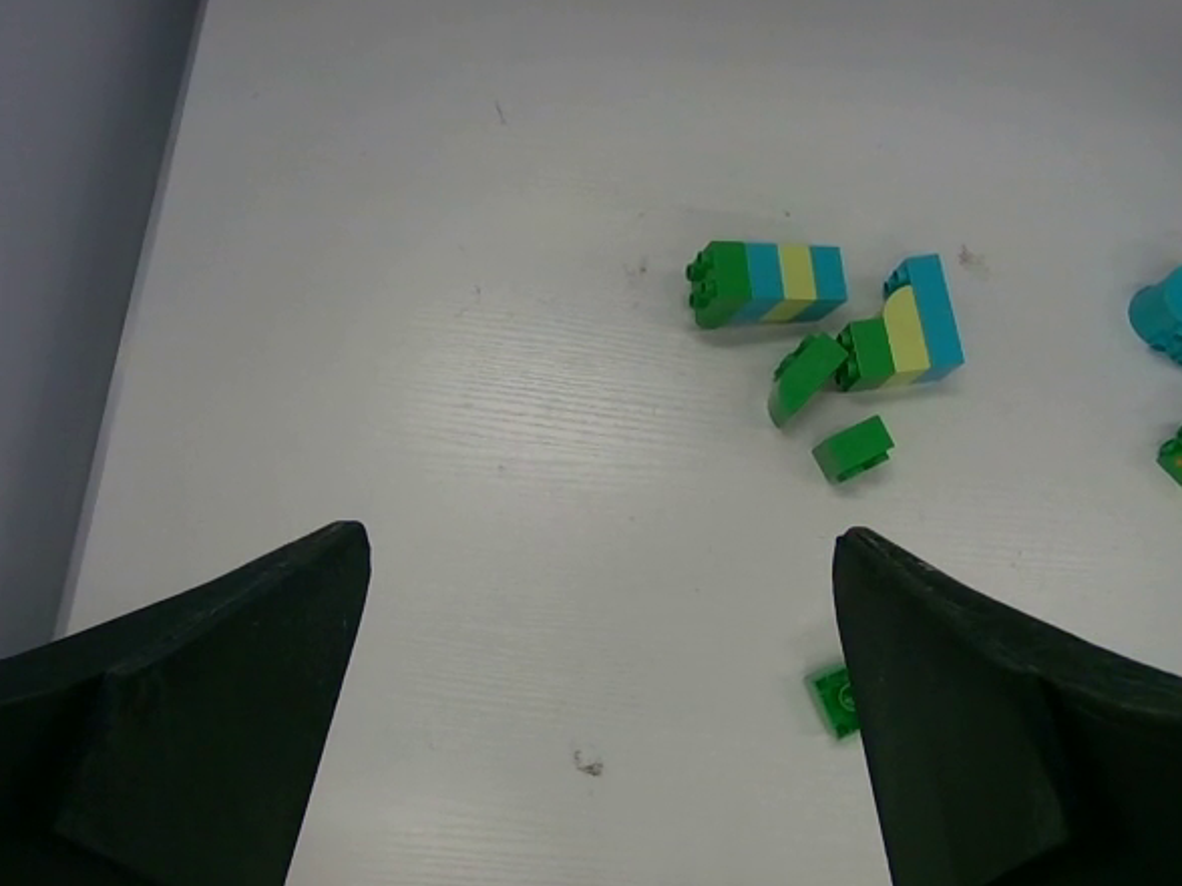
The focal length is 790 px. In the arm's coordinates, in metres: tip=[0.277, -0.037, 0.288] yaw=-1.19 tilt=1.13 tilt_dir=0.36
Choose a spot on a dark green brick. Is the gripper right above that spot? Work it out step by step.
Dark green brick: at (813, 364)
Where the gripper would land: (595, 609)
Error right in the picture ≈ 0.111 m
Error up in the picture ≈ 0.125 m
Picture right, in the arm's axes = (cos(yaw), sin(yaw)) = (cos(-1.19), sin(-1.19)) = (0.372, -0.928)
Picture up, in the arm's axes = (-sin(yaw), cos(yaw)) = (0.928, 0.372)
Move = error right * picture right + error up * picture up = 0.111 * (0.372, -0.928) + 0.125 * (0.928, 0.372) = (0.157, -0.057) m
New position = tip + move = (0.277, -0.037) + (0.157, -0.057) = (0.434, -0.094) m
Distance to move = sqrt(0.157^2 + (-0.057)^2) = 0.167 m
Lined up (within 0.02 m)? 0.167 >= 0.02, so no
